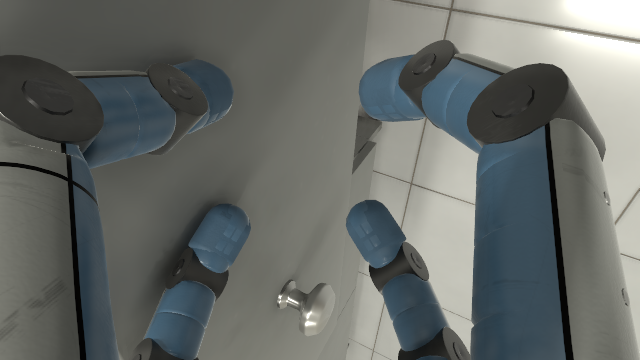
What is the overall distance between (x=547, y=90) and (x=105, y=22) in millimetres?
94

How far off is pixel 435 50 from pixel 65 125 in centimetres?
8.1

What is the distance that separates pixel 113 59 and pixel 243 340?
0.176 m

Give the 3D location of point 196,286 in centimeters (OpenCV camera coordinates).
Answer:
(-4.2, 3.6, 13.5)

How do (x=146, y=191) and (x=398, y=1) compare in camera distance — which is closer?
(x=146, y=191)

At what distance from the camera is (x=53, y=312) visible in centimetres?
4.5

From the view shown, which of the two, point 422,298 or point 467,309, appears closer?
point 422,298

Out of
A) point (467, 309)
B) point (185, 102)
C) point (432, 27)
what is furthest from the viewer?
point (467, 309)

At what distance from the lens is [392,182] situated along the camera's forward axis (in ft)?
3.228

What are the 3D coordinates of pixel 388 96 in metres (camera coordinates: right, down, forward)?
(0.019, -0.023, 0.108)

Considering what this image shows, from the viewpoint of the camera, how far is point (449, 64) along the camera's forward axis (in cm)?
9.1

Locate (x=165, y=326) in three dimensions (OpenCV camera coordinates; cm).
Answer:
(-4.9, 4.6, 12.5)

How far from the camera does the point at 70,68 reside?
8.8cm

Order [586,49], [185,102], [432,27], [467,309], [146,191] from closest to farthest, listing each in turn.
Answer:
1. [185,102]
2. [146,191]
3. [586,49]
4. [432,27]
5. [467,309]

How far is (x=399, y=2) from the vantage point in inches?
29.09

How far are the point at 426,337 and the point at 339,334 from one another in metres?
1.113

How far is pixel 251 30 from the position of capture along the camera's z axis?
14.1 cm

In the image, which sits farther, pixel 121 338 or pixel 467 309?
pixel 467 309

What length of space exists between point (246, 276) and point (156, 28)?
13.2 cm

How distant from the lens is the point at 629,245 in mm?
785

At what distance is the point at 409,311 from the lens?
132 millimetres

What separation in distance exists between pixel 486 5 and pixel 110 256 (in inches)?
28.70

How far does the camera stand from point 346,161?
28.8 cm
